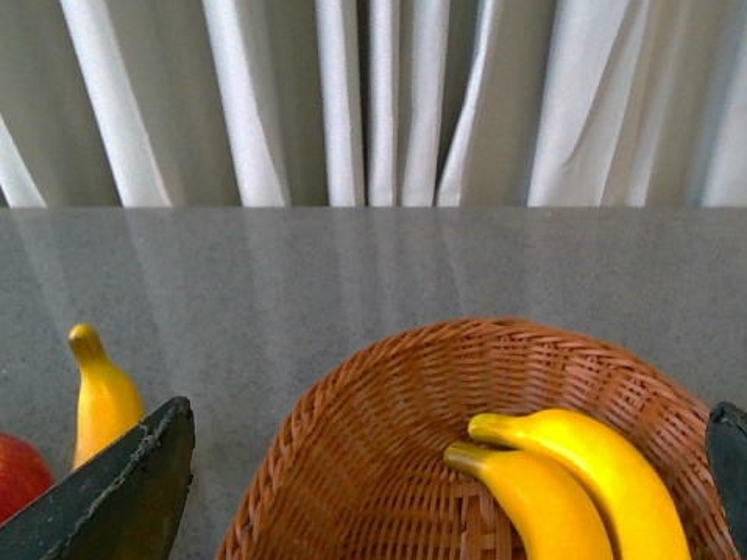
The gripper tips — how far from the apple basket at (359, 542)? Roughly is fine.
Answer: 0.26 metres
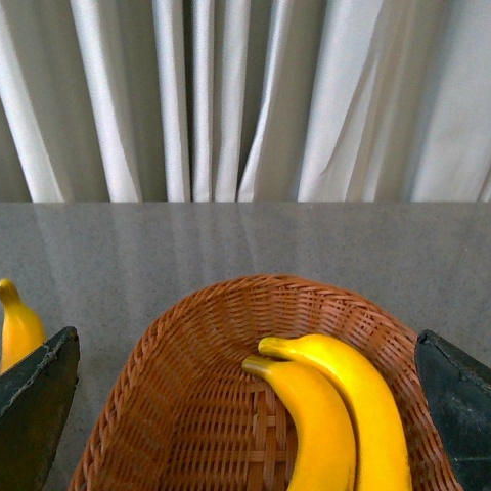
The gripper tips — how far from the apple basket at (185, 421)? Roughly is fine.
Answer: 0.26 metres
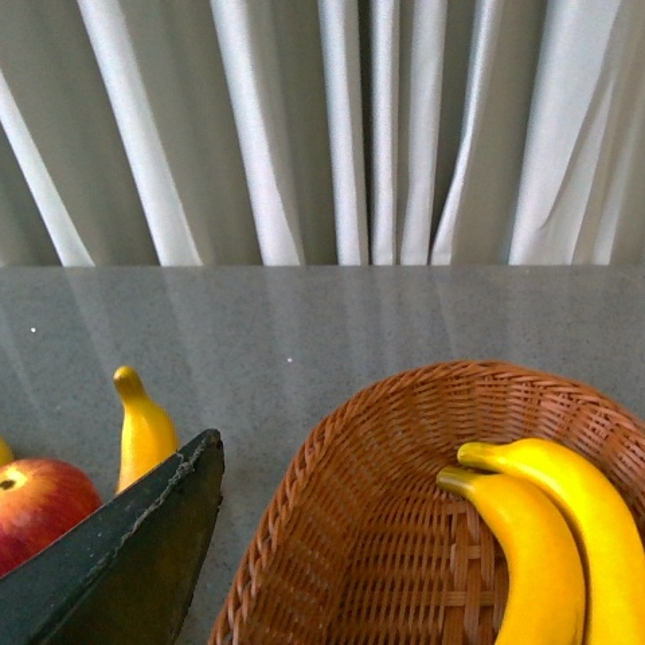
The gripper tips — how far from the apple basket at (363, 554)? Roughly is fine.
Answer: 0.26 metres
